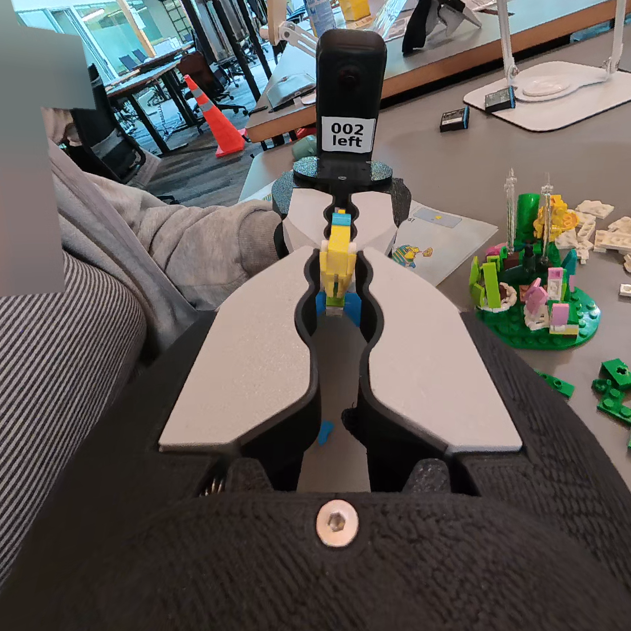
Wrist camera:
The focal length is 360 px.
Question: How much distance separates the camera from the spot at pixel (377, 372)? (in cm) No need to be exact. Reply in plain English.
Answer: The spot at pixel (377, 372) appears at a camera distance of 8 centimeters.

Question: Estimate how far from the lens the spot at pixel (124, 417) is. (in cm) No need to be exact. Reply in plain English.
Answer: Looking through the camera, the spot at pixel (124, 417) is about 7 centimeters away.

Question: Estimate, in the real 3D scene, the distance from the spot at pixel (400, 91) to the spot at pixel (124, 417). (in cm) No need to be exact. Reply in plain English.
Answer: A string stretched from the spot at pixel (400, 91) to the spot at pixel (124, 417) would measure 74 centimeters.

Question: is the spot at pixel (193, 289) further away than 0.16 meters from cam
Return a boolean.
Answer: True

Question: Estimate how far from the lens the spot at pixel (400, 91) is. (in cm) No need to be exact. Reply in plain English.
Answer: The camera sees the spot at pixel (400, 91) at a depth of 63 centimeters.

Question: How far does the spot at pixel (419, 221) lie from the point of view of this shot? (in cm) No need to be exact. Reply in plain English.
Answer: The distance between the lens and the spot at pixel (419, 221) is 37 centimeters.

